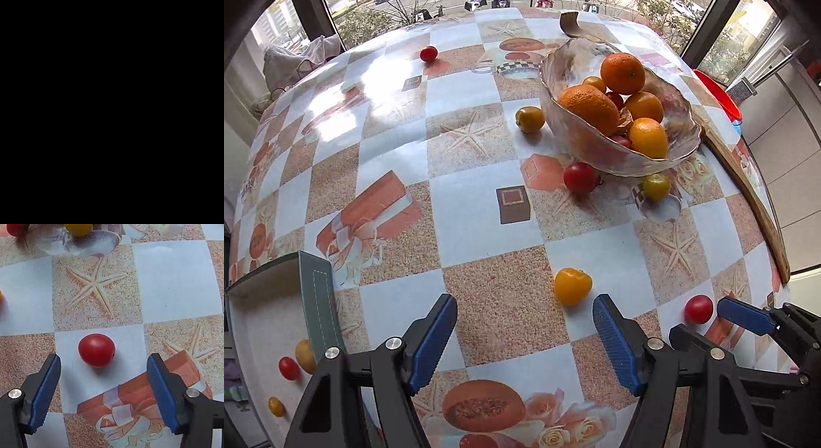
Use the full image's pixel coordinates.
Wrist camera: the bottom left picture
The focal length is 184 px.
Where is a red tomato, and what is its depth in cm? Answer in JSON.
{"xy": [96, 349], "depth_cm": 11.1}
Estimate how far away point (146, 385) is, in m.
0.120
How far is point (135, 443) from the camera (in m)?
0.114
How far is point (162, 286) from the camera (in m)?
0.129
